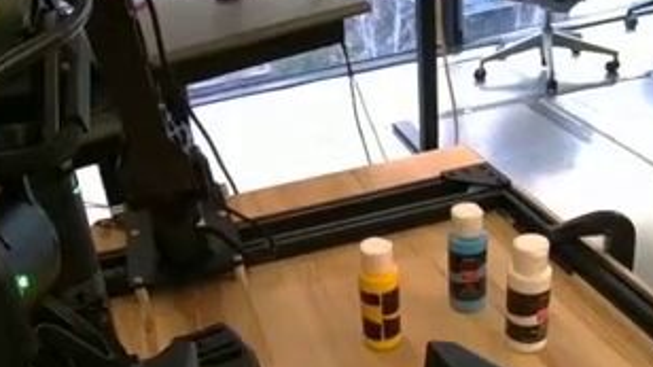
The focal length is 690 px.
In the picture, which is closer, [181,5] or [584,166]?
[181,5]

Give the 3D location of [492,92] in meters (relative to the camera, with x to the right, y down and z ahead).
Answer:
(0.821, -0.448, 3.595)

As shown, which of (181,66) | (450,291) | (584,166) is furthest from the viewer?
(584,166)

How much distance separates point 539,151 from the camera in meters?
2.943

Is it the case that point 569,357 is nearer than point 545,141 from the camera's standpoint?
Yes

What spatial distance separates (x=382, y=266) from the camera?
0.571 meters

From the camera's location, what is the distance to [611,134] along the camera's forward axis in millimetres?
3012

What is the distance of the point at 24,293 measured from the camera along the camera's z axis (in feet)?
0.729

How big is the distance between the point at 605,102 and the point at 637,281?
289.2 cm

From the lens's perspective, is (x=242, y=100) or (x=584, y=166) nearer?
(x=584, y=166)

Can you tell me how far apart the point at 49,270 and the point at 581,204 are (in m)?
2.478

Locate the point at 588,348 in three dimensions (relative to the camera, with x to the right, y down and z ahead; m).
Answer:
(0.216, 0.138, 0.582)

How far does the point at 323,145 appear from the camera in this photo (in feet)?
10.358

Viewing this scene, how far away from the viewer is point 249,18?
47.58 inches

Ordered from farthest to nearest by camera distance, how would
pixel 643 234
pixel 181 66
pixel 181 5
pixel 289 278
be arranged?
pixel 643 234
pixel 181 5
pixel 181 66
pixel 289 278

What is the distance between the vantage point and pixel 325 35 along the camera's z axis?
1206mm

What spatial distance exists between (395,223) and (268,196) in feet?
0.599

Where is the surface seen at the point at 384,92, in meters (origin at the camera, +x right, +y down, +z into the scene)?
(0.290, -0.464, 3.659)

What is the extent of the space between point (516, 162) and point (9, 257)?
2784 mm

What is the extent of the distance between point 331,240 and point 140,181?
22.9 centimetres

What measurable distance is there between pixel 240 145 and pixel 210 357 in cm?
296.0

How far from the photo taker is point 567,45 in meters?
3.656

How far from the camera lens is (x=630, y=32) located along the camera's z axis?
4011mm
